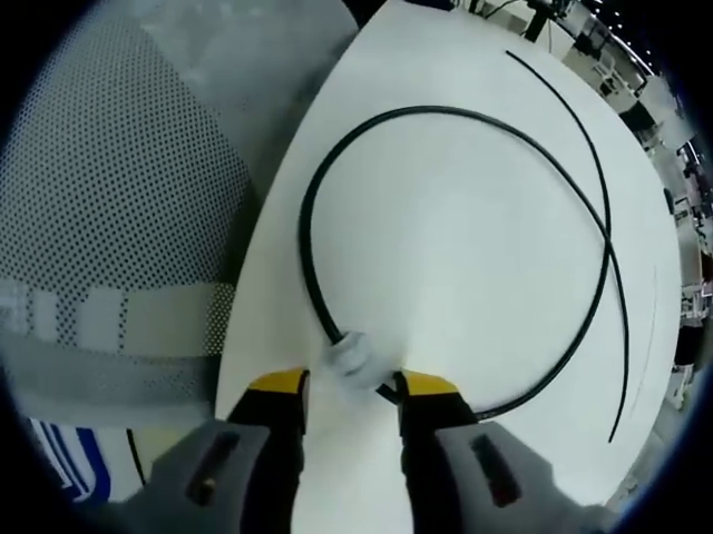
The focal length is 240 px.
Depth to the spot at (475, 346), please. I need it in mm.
~125 mm
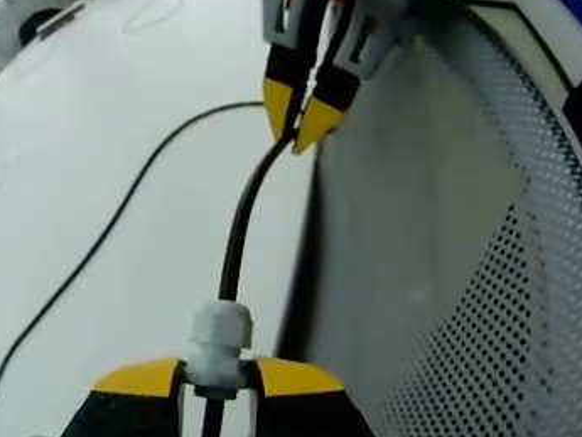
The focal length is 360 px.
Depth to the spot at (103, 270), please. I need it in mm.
~366 mm
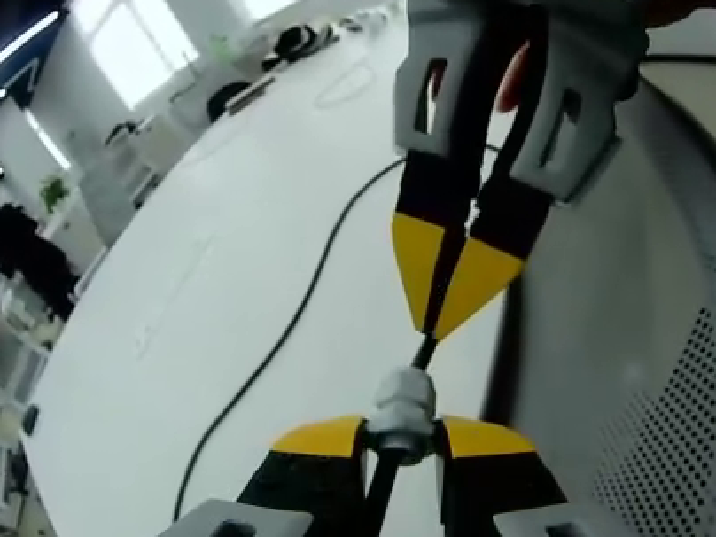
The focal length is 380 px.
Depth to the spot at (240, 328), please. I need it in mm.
~505 mm
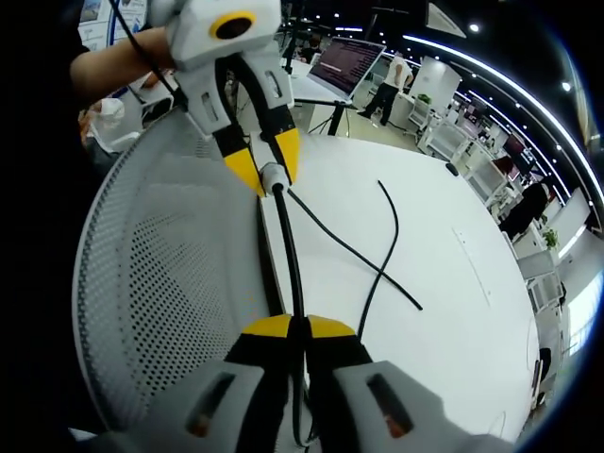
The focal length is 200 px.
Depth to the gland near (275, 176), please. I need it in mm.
~139 mm
